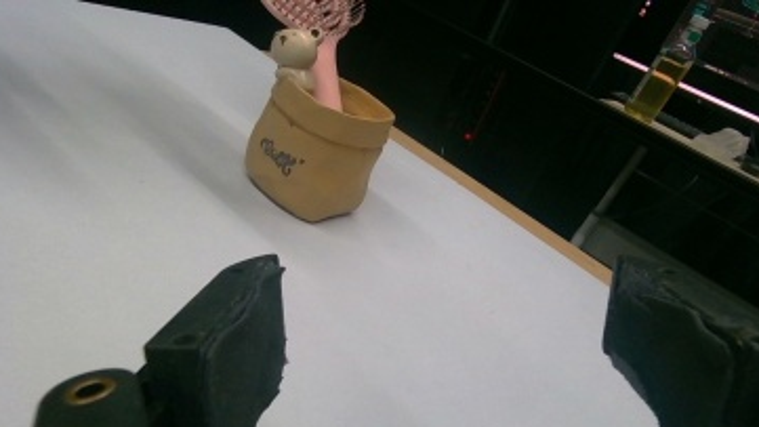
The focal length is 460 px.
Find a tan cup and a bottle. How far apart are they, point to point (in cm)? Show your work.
Tan cup: at (314, 144), depth ~ 27.0 cm
Bottle: at (673, 62), depth ~ 108.0 cm
Difference in the image plane ~ 79.5 cm
Depth difference = 108.0 - 27.0 = 81.0 cm
Total distance = sqrt(difference in the image plane**2 + depth difference**2) = sqrt(79.5**2 + 81.0**2) = 113.5 cm
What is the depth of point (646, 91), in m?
1.129
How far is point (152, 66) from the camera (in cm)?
41.0
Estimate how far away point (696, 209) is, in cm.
150.7
